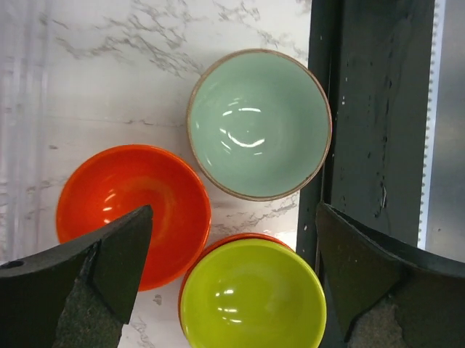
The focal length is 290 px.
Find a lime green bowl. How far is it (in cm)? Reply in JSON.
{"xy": [252, 293], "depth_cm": 25.0}
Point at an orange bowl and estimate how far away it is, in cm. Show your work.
Position in the image: (125, 177)
Opposite edges: (74, 172), (202, 249)
Apparent size = sqrt((202 - 74)^2 + (249 - 172)^2) = 149 px
Physical size: about 11.0 cm
Depth = focal length * physical size / apparent size = 290 * 11.0 / 149 = 21.4 cm
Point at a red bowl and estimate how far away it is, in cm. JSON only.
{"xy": [243, 235], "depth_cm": 23.0}
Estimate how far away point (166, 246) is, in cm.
24.0
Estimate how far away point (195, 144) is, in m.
0.219
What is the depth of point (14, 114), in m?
0.243
